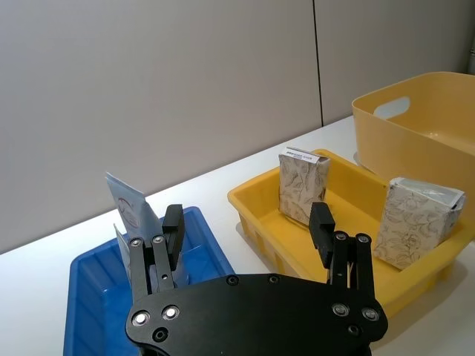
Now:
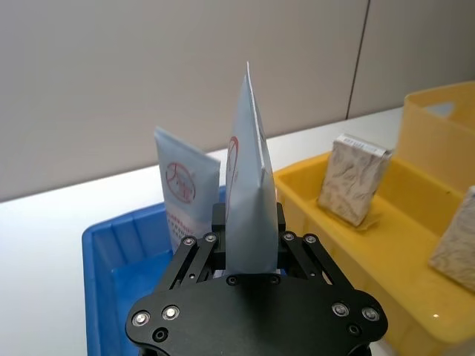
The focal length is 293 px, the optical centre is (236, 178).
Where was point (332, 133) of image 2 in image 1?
[307, 142]
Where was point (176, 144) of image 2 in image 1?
[119, 184]
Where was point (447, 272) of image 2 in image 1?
[389, 260]
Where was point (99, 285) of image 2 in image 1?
[82, 303]
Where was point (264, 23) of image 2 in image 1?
[217, 59]
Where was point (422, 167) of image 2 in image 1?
[378, 164]
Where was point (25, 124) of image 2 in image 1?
[29, 179]
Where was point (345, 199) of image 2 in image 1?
[298, 205]
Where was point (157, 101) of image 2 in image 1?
[136, 141]
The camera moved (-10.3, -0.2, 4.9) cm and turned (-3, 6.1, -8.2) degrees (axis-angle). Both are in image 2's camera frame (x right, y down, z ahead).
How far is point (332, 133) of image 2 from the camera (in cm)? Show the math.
In image 1: (307, 142)
Lens distortion: small
Without the rotation = (307, 142) rotated by (3, -6.1, 8.2) degrees = (281, 135)
Shift in x = 281 - 332 = -51 px
Pixels from centre = 281 - 236 = 45 px
Depth = (focal length · move right - pixels from centre · move ahead) / shift = (293 · (-10.3) - 45 · 4.9) / (-51) = (-3017.9 - 220.5) / (-51) = -3238.4 / (-51) = 63.5 cm
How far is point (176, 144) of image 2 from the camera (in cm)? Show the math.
In image 1: (119, 184)
Lens distortion: small
Without the rotation = (119, 184) rotated by (3, -6.1, 8.2) degrees = (82, 149)
Shift in x = 82 - 176 = -94 px
Pixels from centre = 82 - 236 = -154 px
Depth = (focal length · move right - pixels from centre · move ahead) / shift = (293 · (-10.3) - (-154) · 4.9) / (-94) = (-3017.9 - (-754.6)) / (-94) = -2263.3 / (-94) = 24.1 cm
